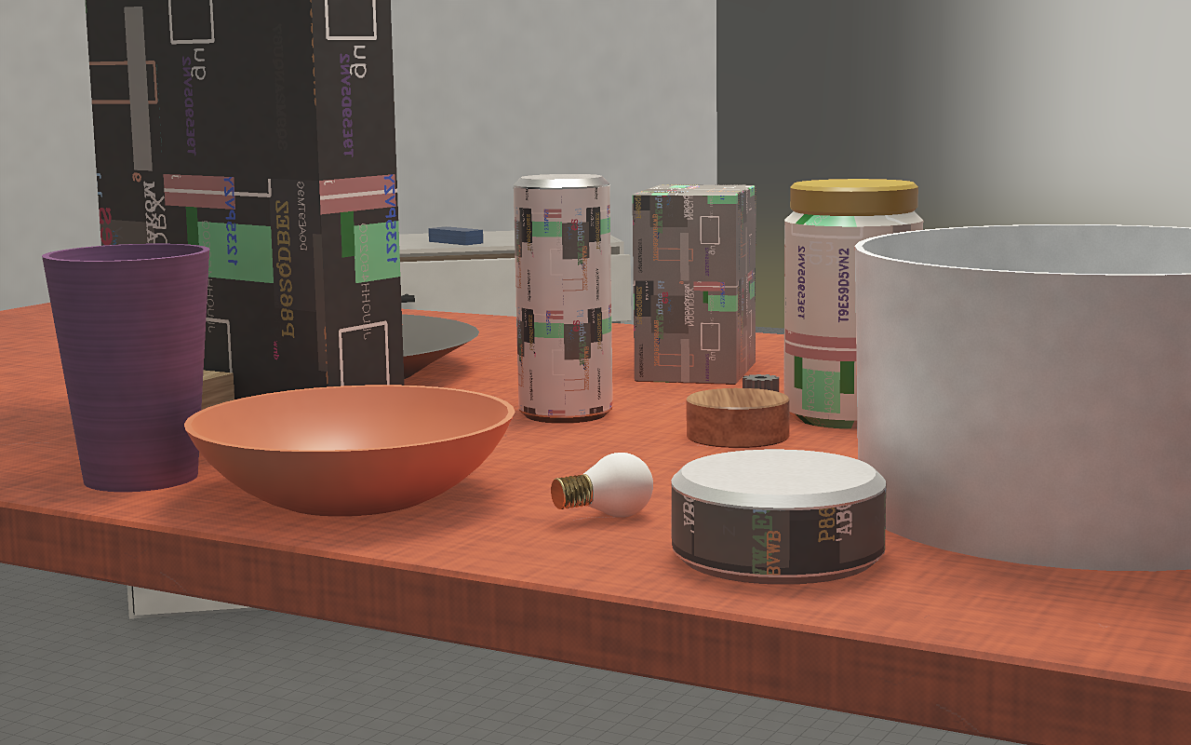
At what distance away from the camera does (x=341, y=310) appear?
875 mm

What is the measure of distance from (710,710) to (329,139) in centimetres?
163.3

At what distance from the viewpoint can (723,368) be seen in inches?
41.54

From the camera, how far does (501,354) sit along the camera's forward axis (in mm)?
1179

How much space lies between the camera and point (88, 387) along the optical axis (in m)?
0.801

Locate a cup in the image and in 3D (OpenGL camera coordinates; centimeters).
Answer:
[131,358], at (-21.4, 0.7, -79.5)

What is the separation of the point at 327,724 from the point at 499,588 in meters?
1.738

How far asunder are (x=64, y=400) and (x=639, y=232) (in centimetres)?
36.2

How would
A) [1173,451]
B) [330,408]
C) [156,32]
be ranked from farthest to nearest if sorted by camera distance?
[156,32], [330,408], [1173,451]

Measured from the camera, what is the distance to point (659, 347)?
1063 mm

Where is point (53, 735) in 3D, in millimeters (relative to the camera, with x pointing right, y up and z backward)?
(-725, -485, -2304)

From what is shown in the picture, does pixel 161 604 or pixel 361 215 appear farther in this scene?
pixel 161 604

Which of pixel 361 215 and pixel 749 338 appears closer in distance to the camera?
pixel 361 215

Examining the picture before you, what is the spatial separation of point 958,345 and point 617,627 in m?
0.174

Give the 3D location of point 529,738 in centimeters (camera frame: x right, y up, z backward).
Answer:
(-8.6, -48.1, -226.9)

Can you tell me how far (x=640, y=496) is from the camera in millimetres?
742

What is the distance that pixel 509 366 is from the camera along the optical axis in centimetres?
113.2

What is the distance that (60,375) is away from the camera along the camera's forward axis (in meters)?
1.123

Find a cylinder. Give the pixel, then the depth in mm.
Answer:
(738, 417), 880 mm
